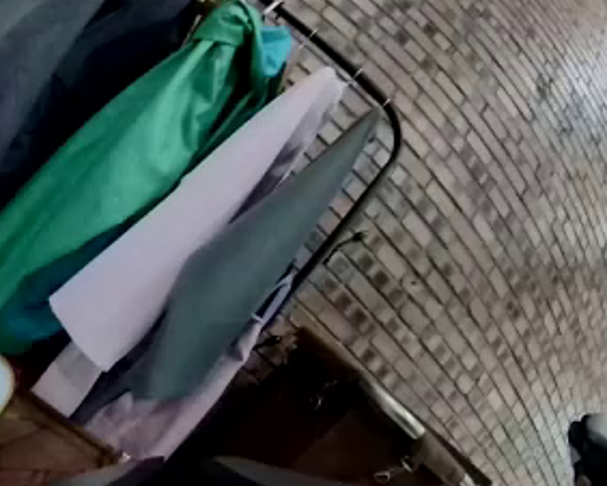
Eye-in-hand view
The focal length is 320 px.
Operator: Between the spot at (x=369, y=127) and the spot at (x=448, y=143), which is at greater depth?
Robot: The spot at (x=448, y=143).
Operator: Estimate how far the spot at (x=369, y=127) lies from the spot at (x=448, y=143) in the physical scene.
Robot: 70.1cm.
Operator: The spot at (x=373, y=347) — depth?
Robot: 96.8cm.
